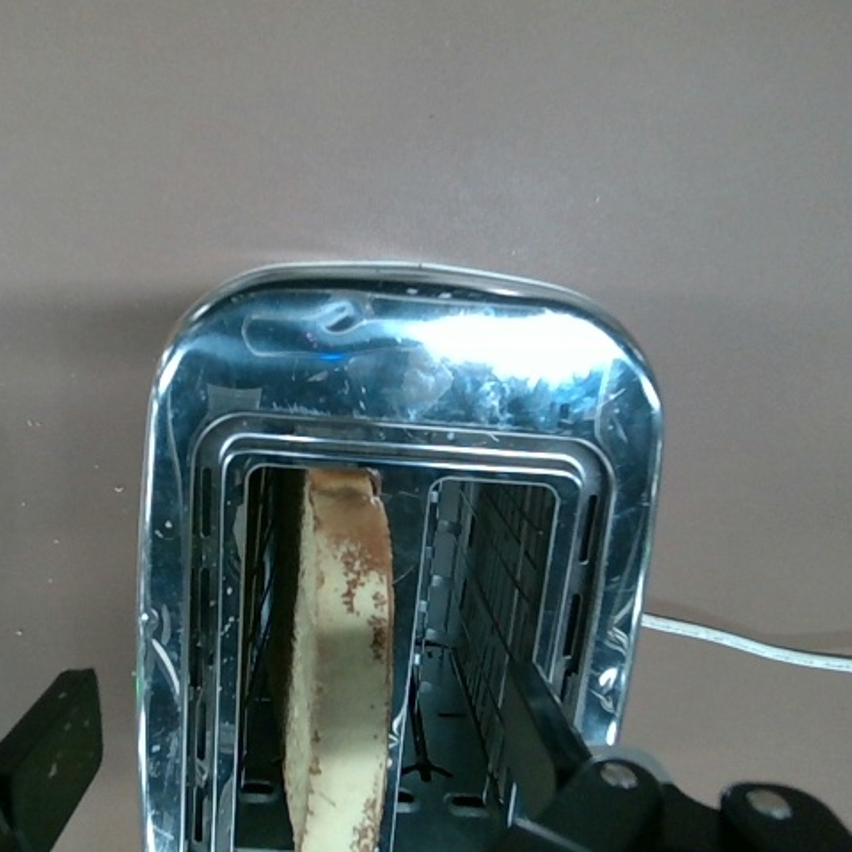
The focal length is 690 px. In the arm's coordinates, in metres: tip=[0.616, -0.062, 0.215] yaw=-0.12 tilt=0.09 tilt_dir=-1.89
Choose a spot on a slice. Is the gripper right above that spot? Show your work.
Slice: at (338, 687)
Spot straight below the gripper: (303, 673)
Error right in the picture: about 0.008 m
Error up in the picture: about -0.002 m
Picture right, in the arm's axes = (cos(yaw), sin(yaw)) = (cos(-0.12), sin(-0.12)) = (0.993, -0.120)
Picture up, in the arm's axes = (-sin(yaw), cos(yaw)) = (0.120, 0.993)
Move = error right * picture right + error up * picture up = 0.008 * (0.993, -0.120) + (-0.002) * (0.120, 0.993) = (0.008, -0.003) m
Target = tip + move = (0.616, -0.062) + (0.008, -0.003) = (0.624, -0.065) m
Distance to move = sqrt(0.008^2 + (-0.003)^2) = 0.009 m
Lined up (within 0.02 m)? 0.009 < 0.02, so yes
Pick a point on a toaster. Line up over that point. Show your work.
Toaster: at (496, 403)
Spot straight below the gripper: (303, 673)
Error right in the picture: about 0.051 m
Error up in the picture: about 0.061 m
Picture right, in the arm's axes = (cos(yaw), sin(yaw)) = (cos(-0.12), sin(-0.12)) = (0.993, -0.120)
Picture up, in the arm's axes = (-sin(yaw), cos(yaw)) = (0.120, 0.993)
Move = error right * picture right + error up * picture up = 0.051 * (0.993, -0.120) + 0.061 * (0.120, 0.993) = (0.058, 0.054) m
Target = tip + move = (0.616, -0.062) + (0.058, 0.054) = (0.674, -0.008) m
Distance to move = sqrt(0.058^2 + 0.054^2) = 0.079 m
Lined up to begin with (within 0.02 m)? 0.079 >= 0.02, so no
